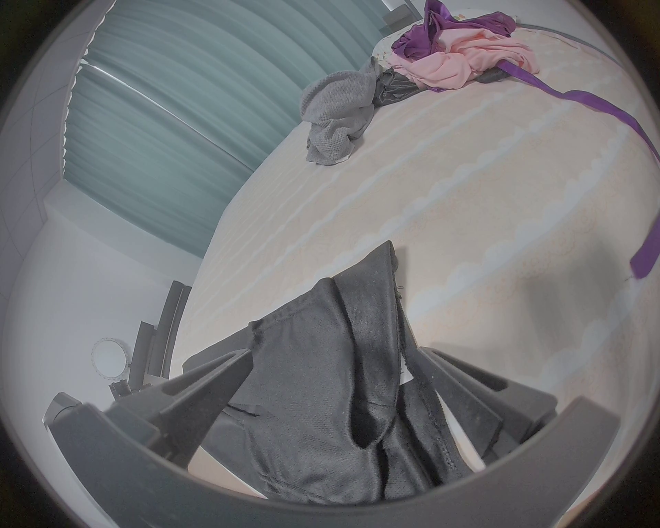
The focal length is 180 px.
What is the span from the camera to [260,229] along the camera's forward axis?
1.303ft

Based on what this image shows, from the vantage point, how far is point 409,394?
8.8cm

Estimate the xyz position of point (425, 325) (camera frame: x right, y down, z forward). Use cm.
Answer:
(6.2, 3.9, 10.4)

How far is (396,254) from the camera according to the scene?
14.1 cm

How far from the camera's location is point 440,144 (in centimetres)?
15.1

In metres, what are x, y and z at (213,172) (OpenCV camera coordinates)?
(-1.083, -0.851, 1.362)

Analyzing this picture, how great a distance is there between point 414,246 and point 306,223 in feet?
0.558

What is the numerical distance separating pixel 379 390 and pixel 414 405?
2.3 centimetres

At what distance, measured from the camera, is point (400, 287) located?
127 mm

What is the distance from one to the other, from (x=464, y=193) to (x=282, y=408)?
0.237 m

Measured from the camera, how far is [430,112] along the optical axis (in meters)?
0.184

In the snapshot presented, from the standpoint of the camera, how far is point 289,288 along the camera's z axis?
21.9 cm

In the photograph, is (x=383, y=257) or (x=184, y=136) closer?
(x=383, y=257)

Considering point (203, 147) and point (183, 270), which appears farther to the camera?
point (183, 270)

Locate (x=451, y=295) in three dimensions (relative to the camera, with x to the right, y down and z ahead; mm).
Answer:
(78, 19, 100)

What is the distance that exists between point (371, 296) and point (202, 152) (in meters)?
1.847

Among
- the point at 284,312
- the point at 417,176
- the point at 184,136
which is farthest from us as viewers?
the point at 184,136

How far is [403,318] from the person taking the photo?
0.373 feet

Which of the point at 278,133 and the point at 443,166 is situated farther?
the point at 278,133

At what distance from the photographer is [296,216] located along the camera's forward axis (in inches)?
11.44

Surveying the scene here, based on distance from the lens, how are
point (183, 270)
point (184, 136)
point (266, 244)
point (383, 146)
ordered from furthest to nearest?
point (183, 270) → point (184, 136) → point (266, 244) → point (383, 146)

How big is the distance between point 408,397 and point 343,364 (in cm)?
4.8

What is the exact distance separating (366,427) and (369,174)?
248 mm
